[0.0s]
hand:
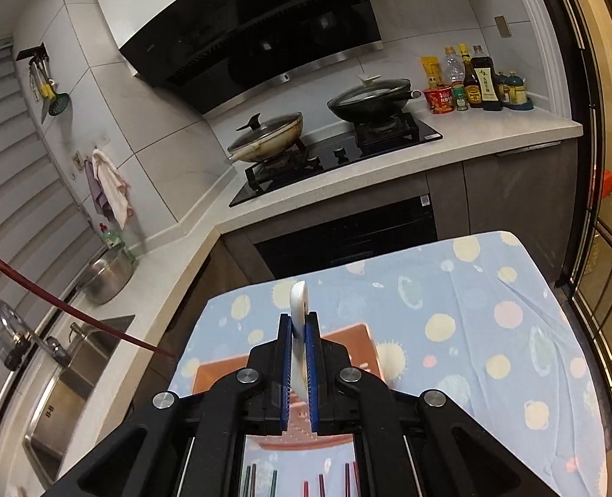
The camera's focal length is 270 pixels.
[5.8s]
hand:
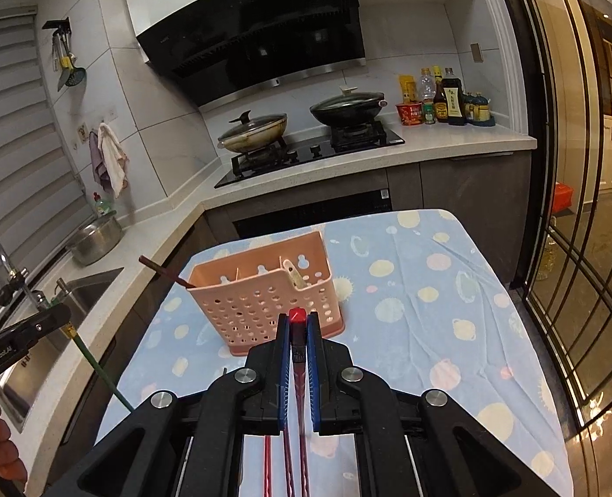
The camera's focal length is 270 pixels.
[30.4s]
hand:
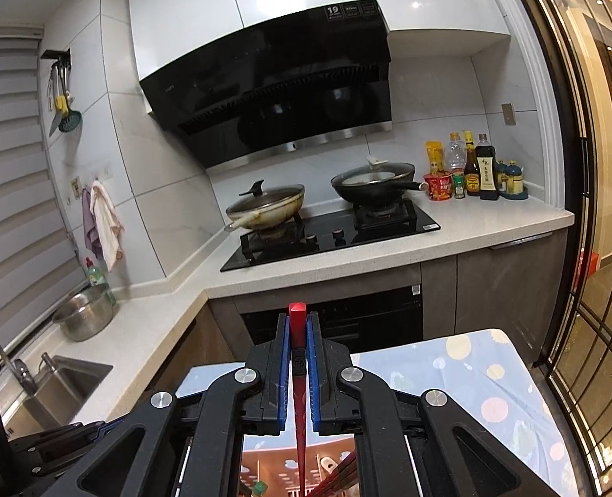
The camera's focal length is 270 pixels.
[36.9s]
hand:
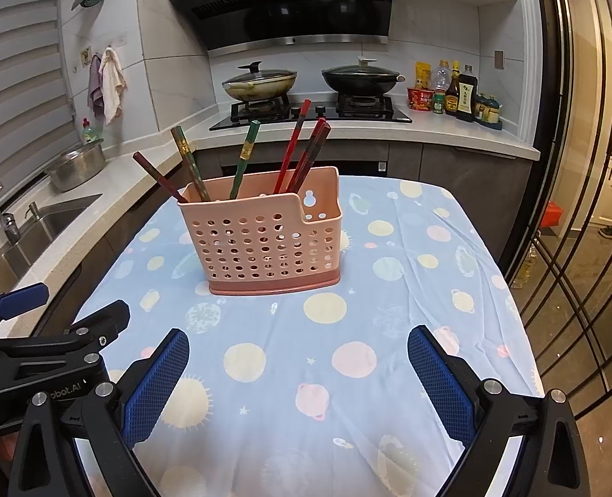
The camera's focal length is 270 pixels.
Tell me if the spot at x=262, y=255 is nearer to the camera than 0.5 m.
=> yes
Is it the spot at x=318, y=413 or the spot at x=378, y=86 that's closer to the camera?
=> the spot at x=318, y=413
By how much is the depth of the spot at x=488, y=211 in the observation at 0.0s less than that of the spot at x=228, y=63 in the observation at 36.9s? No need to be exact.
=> 0.43 m
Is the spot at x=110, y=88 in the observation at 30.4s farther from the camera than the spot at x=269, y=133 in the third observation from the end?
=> no
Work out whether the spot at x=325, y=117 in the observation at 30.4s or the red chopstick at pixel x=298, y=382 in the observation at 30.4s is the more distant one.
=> the spot at x=325, y=117 in the observation at 30.4s
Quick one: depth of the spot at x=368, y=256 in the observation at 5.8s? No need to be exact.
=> about 0.52 m
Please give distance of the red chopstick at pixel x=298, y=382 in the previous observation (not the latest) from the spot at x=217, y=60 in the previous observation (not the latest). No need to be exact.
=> about 0.99 m
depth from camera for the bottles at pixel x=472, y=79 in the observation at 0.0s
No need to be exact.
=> about 0.77 m
